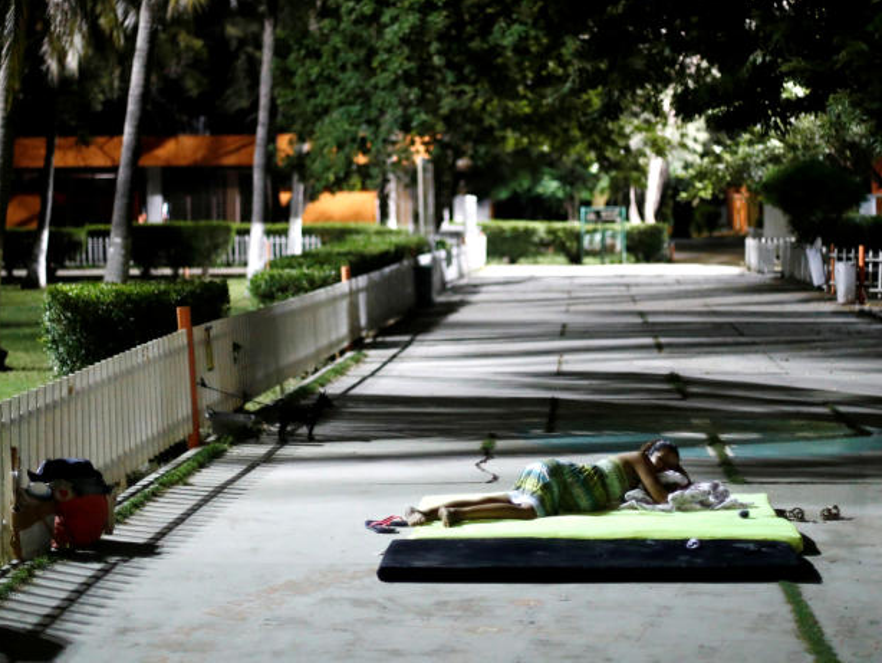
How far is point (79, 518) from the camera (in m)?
8.578
